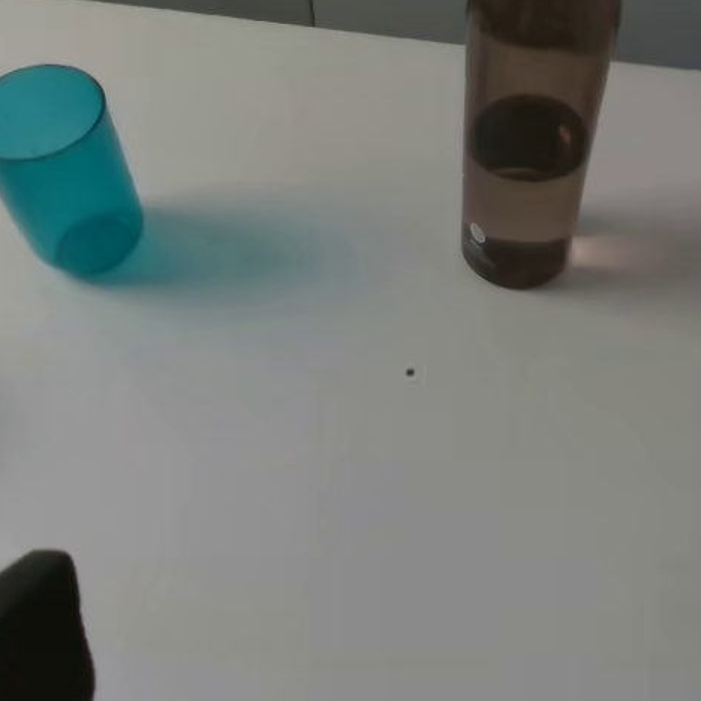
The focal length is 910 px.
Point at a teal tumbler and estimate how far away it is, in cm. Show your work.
Position in the image: (39, 131)
Opposite edges: (4, 203), (116, 136)
Apparent size = √((116 - 4)² + (203 - 136)²) = 131 px
Real size ≈ 6.5 cm
Distance = focal length × real size / apparent size = 910 × 6.5 / 131 = 45.2 cm
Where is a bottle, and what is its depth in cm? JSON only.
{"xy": [542, 38], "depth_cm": 36.1}
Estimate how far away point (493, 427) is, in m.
0.451
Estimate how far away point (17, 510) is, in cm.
43.3
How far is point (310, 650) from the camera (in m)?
0.393
